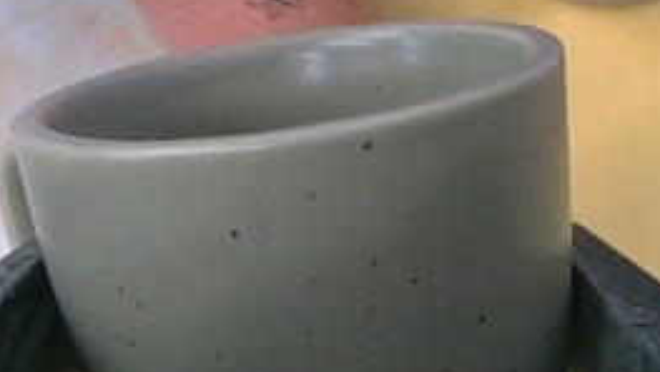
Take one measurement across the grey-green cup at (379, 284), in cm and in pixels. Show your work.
Actual size: about 5.7 cm
Endpoints: (62, 302), (571, 274)
Size in the image = sqrt((571 - 62)^2 + (302 - 274)^2) = 510 px
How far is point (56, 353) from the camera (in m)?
0.121
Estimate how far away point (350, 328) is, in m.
0.094
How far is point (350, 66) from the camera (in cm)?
14.7
